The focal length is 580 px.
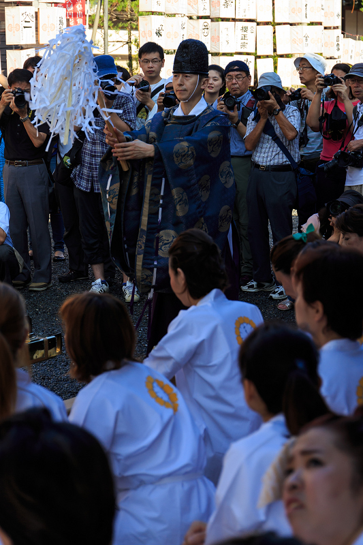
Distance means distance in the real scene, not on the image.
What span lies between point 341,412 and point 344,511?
2.74 feet

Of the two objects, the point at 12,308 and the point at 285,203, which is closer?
the point at 12,308

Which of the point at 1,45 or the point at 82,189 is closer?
the point at 82,189

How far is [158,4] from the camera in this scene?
1133 cm

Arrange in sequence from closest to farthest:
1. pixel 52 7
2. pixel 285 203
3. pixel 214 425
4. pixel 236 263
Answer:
pixel 214 425 → pixel 236 263 → pixel 285 203 → pixel 52 7

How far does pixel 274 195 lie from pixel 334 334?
9.88ft

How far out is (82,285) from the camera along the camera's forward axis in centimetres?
521

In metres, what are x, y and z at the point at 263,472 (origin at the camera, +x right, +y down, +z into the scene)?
(0.17, 0.41, 1.20)

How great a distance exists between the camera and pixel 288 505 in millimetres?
897

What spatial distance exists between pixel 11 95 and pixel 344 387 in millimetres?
4072

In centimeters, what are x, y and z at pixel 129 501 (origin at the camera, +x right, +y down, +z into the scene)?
(-14, 62, 159)

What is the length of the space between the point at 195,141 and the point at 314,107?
7.07ft

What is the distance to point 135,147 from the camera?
9.55ft

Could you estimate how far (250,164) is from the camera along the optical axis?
5.13 metres

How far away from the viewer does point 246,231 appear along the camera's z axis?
17.2ft

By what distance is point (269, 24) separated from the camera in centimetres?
1250

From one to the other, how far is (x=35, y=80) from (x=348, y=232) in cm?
170

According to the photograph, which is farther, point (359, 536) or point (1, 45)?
point (1, 45)

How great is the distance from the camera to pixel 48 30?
36.8ft

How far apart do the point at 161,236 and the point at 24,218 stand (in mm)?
2551

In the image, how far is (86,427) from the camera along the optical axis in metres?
1.58

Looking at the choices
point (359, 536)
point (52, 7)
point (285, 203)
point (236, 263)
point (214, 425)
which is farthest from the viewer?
point (52, 7)

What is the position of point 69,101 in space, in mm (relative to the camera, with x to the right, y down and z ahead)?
(-499, -760, 2592)
